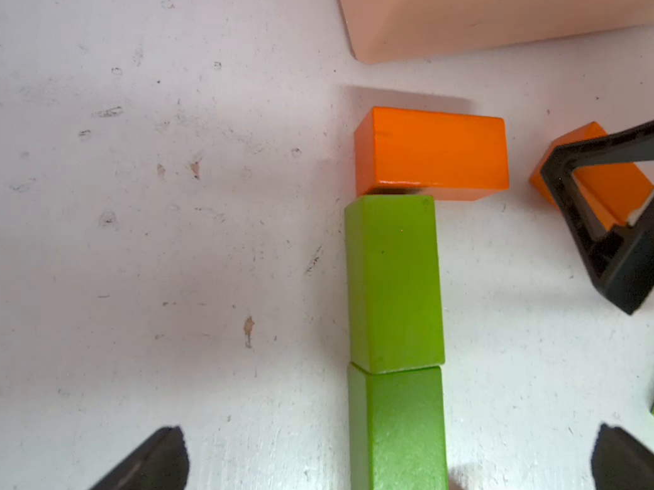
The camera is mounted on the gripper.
Query: Tell me the up/down offset of the orange block at (439, 155) relative to the end effector's line of sight in the wrist image.
Result: Looks like 3.2 cm up.
Query: Tell me how much farther the gripper must advance to line up with the orange block at (439, 155).
Result: I'd say 9.7 cm.
Query: Would the gripper have to move left or right to meet the orange block at (439, 155)?
Result: It's right for the orange block at (439, 155).
